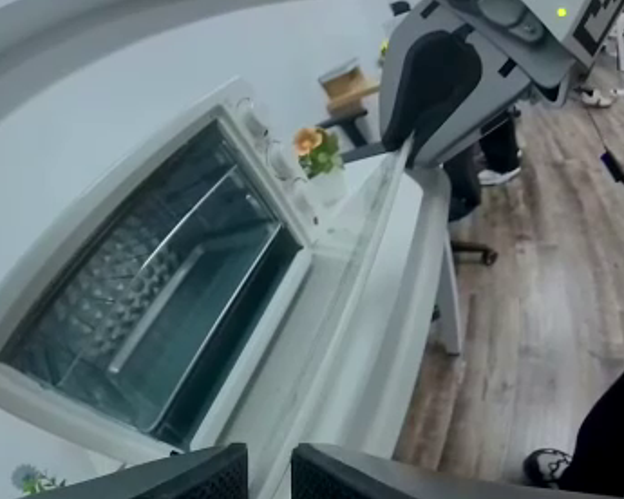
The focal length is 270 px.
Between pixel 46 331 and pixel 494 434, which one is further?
pixel 494 434

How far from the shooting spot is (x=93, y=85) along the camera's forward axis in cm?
53.0

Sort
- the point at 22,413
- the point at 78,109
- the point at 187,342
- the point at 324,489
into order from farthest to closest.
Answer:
the point at 78,109
the point at 187,342
the point at 22,413
the point at 324,489

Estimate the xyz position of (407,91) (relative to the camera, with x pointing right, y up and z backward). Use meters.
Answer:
(0.072, 0.117, -0.196)

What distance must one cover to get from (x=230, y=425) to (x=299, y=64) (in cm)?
155.1

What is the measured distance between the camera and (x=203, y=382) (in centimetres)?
26.5

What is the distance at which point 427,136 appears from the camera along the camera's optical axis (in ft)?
0.627

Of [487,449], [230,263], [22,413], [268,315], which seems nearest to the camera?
[22,413]

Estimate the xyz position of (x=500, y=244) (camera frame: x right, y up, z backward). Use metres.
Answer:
(0.918, 0.055, -1.267)

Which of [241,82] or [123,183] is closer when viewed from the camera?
[123,183]

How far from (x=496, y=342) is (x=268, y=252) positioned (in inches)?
39.17

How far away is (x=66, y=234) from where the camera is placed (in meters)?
0.154

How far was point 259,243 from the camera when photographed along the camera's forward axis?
1.216 feet

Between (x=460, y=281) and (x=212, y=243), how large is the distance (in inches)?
44.59

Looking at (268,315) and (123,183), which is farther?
(268,315)

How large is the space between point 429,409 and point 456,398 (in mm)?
102

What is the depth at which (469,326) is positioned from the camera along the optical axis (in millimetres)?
1022

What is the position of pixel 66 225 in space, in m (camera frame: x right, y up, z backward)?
(-0.176, 0.027, -0.155)

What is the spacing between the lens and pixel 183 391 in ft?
0.789

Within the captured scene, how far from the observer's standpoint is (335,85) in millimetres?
1495

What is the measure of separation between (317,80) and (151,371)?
1593mm

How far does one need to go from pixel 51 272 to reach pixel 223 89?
264 mm

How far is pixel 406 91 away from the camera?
0.641 ft
